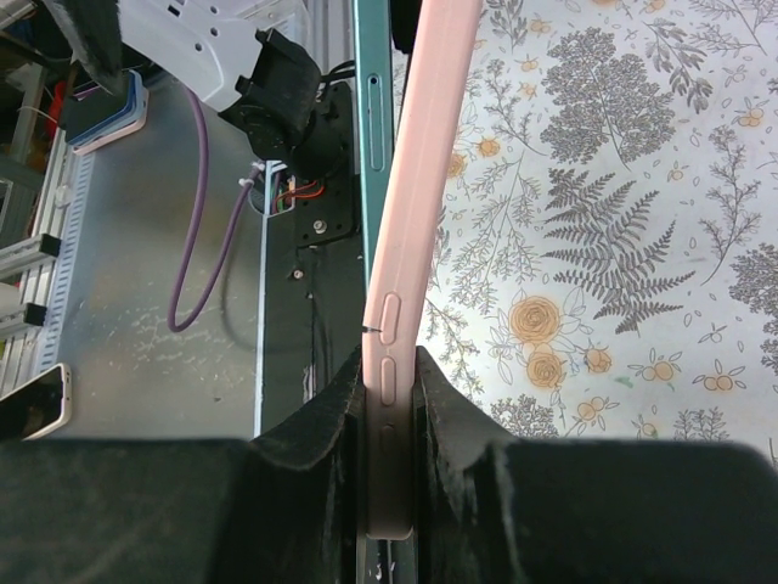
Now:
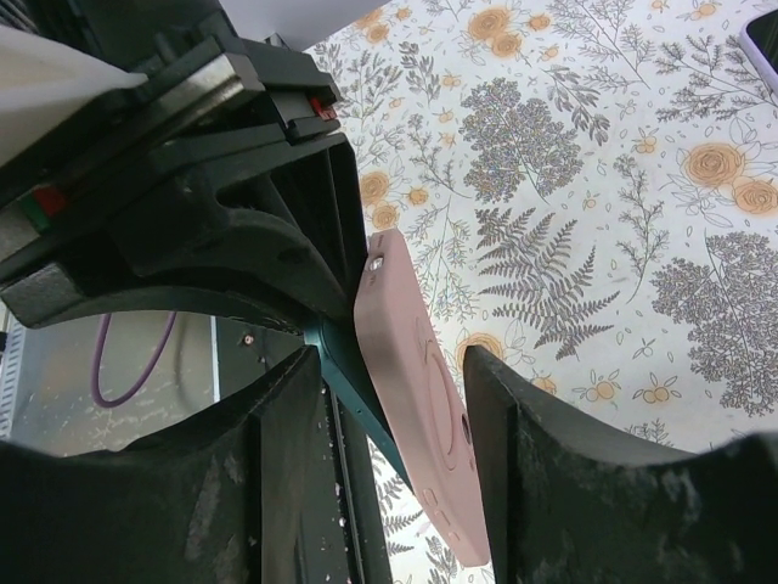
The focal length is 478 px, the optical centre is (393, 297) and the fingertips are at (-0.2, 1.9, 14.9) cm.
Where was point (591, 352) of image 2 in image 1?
[654, 330]
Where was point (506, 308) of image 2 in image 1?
[569, 274]
